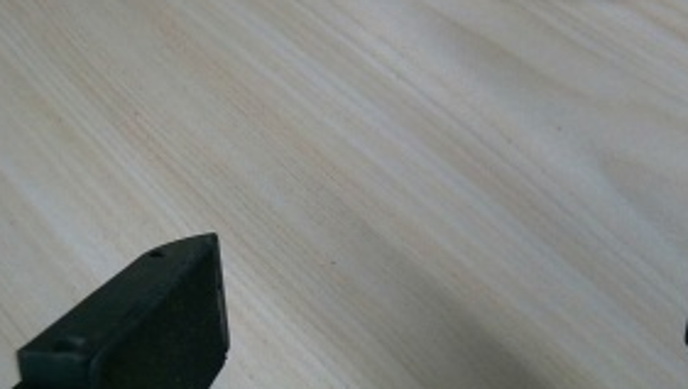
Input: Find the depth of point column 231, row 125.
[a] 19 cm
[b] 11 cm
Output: [a]
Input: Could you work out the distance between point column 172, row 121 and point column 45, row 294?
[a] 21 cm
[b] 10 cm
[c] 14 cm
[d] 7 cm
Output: [d]
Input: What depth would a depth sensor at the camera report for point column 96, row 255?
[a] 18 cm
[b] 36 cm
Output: [a]
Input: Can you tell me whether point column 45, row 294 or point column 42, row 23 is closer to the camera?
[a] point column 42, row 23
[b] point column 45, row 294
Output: [b]
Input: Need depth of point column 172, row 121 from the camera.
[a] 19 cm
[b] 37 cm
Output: [a]
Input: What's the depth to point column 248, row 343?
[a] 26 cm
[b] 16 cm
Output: [b]
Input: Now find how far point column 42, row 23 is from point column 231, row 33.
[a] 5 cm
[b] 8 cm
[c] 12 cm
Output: [b]
